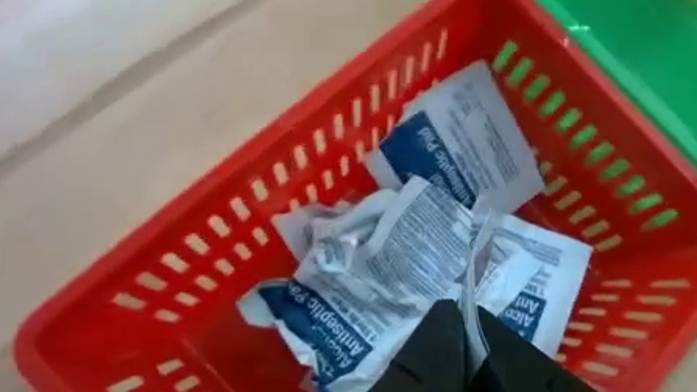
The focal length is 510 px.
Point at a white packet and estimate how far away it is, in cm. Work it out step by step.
Location: (456, 144)
Opposite edges: (418, 97), (473, 206)
Span in the image = √((473 − 418)² + (206 − 97)²) = 122 px
Physical span ≈ 4.0 cm
Depth = focal length × physical span / span in the image = 510 × 4.0 / 122 = 16.7 cm
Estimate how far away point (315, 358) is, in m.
0.136
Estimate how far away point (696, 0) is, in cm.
21.5
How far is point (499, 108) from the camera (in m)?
0.167
